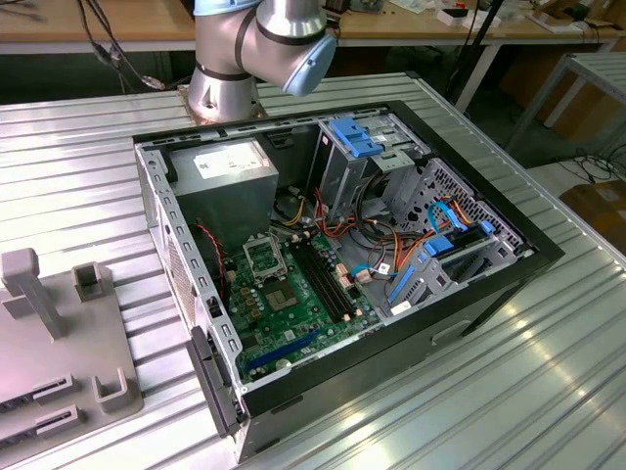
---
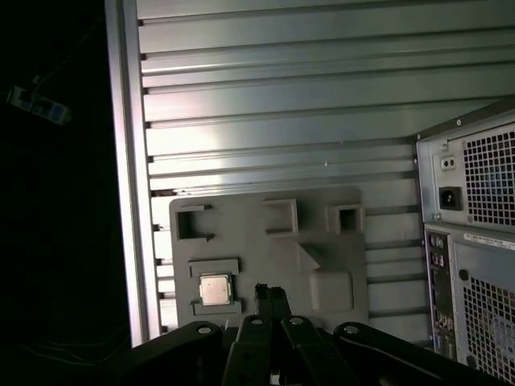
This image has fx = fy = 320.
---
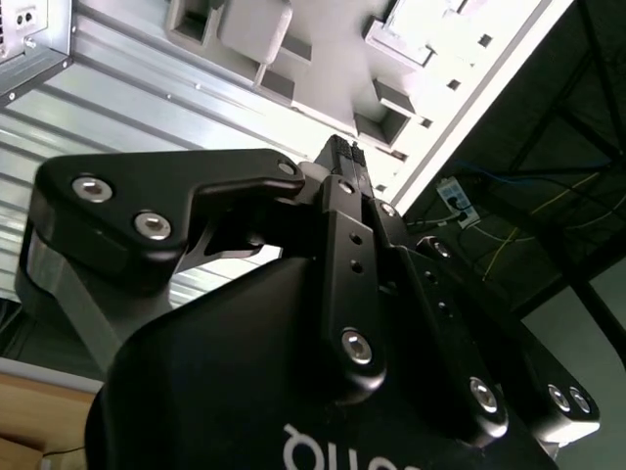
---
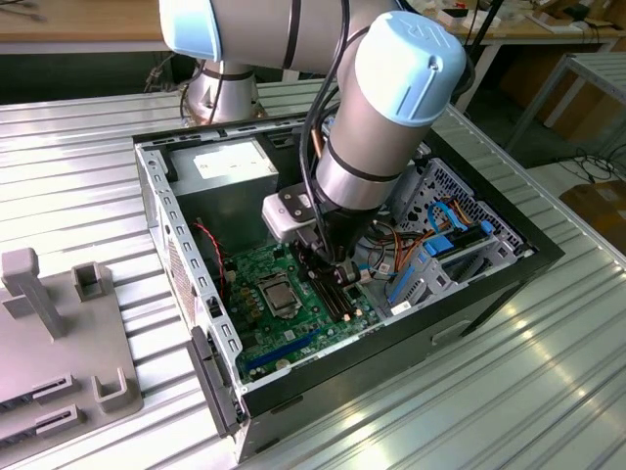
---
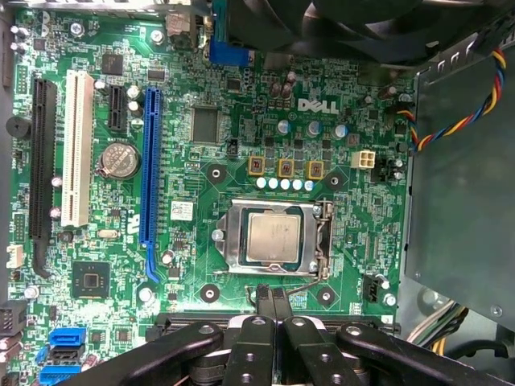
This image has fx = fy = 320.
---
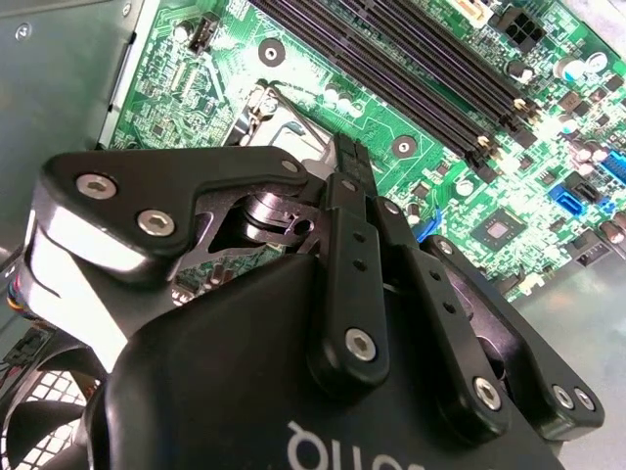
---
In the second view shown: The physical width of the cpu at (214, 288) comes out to 3.4 centimetres.
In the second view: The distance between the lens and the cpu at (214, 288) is 35.0 centimetres.
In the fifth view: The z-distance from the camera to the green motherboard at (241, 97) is 19.7 centimetres.
